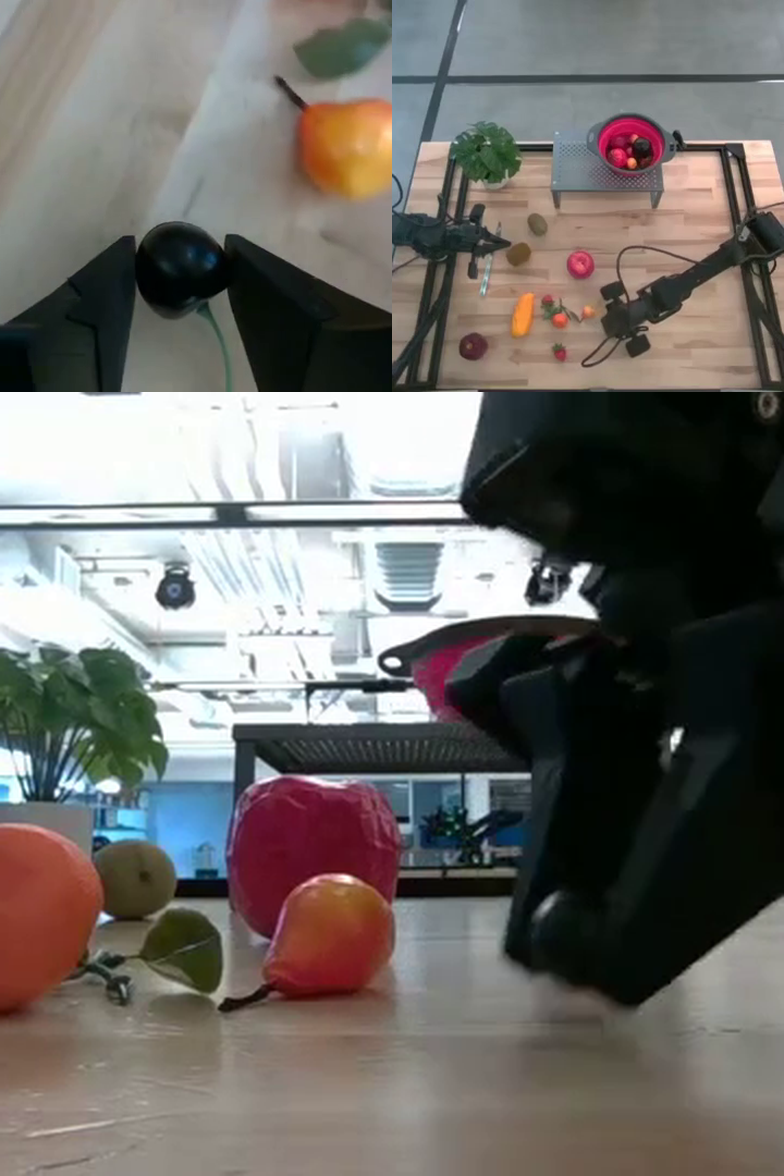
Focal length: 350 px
What is the depth value of the small orange pear-shaped fruit at pixel (356, 146)?
1. 4.2 inches
2. 1.1 inches
3. 2.2 inches

1

What is the depth value of the small dark round fruit at pixel (181, 268)?
1. 1.7 inches
2. 3.6 inches

2

What is the depth value of the surface at (170, 89)?
1. 5.0 inches
2. 8.8 inches

1

What is the depth value of the surface at (184, 246)?
1. 3.7 inches
2. 1.4 inches
3. 2.3 inches
4. 0.9 inches

1

What is the depth value of the surface at (315, 218)?
1. 2.8 inches
2. 5.0 inches
3. 1.6 inches

2

What is the depth value of the surface at (80, 238)?
1. 14.0 inches
2. 4.3 inches
3. 7.7 inches

2

Checking: how far is the surface at (232, 322) from my camera right now?
1. 4.4 inches
2. 8.8 inches

1

